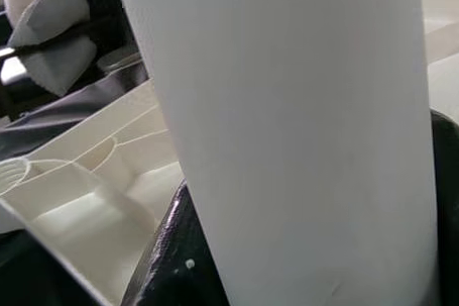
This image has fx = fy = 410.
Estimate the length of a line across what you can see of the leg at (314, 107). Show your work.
Physical span ≈ 3.7 cm
Edge pixels: (166, 119), (426, 99)
Span in the image = √((426 − 166)² + (119 − 99)²) = 261 px
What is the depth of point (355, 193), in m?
0.054
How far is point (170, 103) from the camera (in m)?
0.057
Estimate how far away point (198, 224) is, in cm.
6.3
